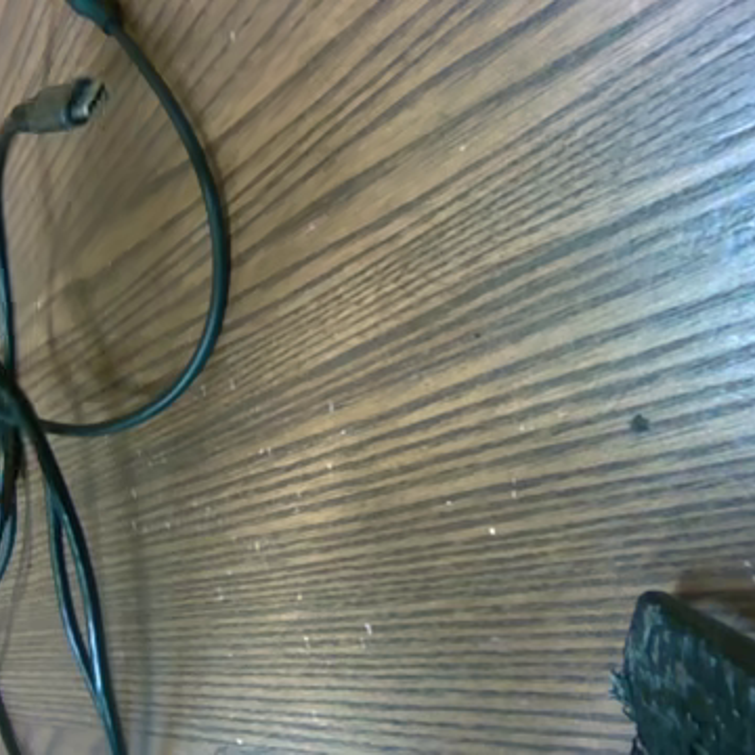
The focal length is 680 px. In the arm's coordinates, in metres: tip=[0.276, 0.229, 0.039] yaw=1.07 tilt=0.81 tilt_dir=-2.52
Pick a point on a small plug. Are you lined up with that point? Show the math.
Small plug: pixel (61, 108)
Spot straight below the gripper: (484, 534)
Gap right in the image ≈ -0.155 m
Gap up in the image ≈ 0.108 m
Image right, in the arm's axes = (cos(yaw), sin(yaw)) = (cos(1.07), sin(1.07)) = (0.480, 0.877)
Image up, in the arm's axes = (-sin(yaw), cos(yaw)) = (-0.877, 0.480)
Move = gap right × image right + gap up × image up = -0.155 × (0.480, 0.877) + 0.108 × (-0.877, 0.480) = (-0.169, -0.084) m
Target = tip + move = (0.276, 0.229) + (-0.169, -0.084) = (0.107, 0.145) m
Length of the move = √((-0.169)² + (-0.084)²) = 0.189 m
Lined up (within 0.02 m)? 0.189 ≥ 0.02, so no
